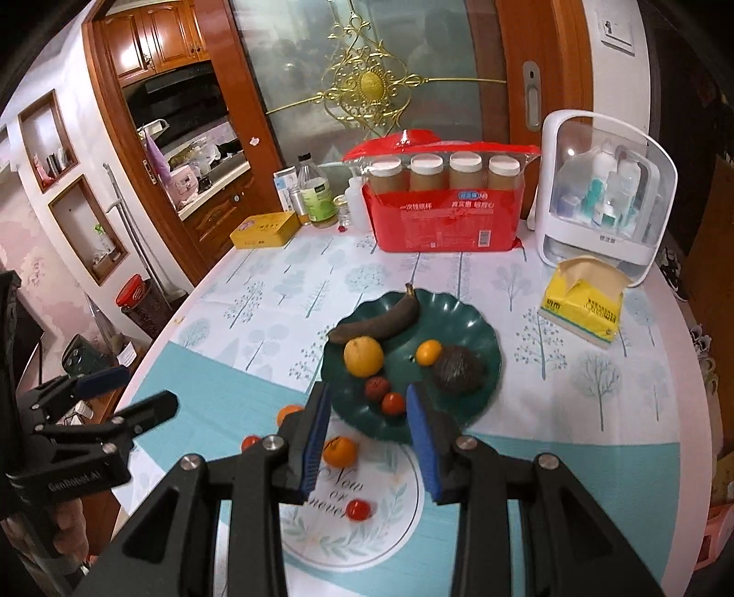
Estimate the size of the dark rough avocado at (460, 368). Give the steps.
Actual size ≈ 5.5 cm
Edges: (446, 393), (471, 351)
Apparent size = √((471 - 446)² + (393 - 351)²) = 49 px
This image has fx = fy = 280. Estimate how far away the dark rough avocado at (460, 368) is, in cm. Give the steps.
Depth = focal length · actual size / apparent size = 280 · 5.5 / 49 = 31.4 cm
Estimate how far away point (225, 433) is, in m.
0.352
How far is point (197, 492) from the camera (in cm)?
5.2
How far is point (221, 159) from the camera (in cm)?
143.8
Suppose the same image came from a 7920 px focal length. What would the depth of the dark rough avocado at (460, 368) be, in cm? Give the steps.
Depth = focal length · actual size / apparent size = 7920 · 5.5 / 49 = 889.0 cm
